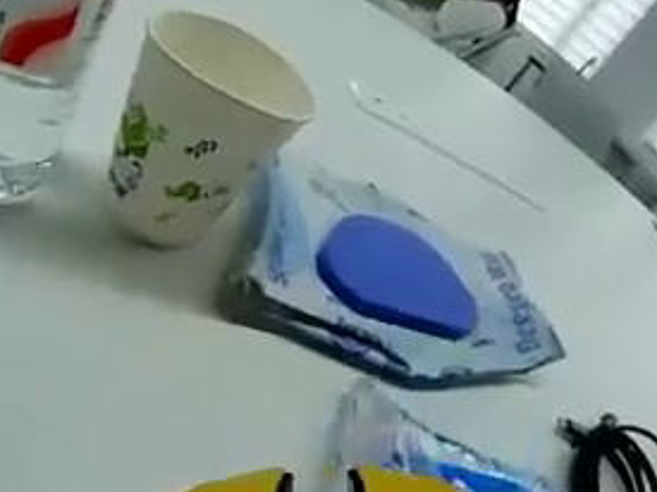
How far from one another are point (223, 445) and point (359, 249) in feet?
0.453

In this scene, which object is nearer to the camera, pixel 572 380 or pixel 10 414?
pixel 10 414

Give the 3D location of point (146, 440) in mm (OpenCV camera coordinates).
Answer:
(-59, 64, 150)

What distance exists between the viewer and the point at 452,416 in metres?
0.240

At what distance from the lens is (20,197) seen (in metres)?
0.177

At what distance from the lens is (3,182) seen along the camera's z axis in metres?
0.165

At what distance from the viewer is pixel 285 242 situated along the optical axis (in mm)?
237

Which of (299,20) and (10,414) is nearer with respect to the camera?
(10,414)

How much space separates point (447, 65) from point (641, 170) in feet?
6.020

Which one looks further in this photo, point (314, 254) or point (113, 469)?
point (314, 254)

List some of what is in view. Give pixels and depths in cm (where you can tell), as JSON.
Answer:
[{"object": "water bottle", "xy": [32, 1]}, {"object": "wipes packet", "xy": [395, 283], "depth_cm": 27.2}, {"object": "paper cup", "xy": [185, 125], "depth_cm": 16.6}]

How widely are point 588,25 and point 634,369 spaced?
3.715 m

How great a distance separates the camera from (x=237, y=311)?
21.1 centimetres

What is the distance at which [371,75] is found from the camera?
1.868ft

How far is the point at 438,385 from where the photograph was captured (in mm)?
251

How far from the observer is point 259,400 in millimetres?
187

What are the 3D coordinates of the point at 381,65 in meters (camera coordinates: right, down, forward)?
(0.069, -0.234, 0.626)

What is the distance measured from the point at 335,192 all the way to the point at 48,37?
0.194m
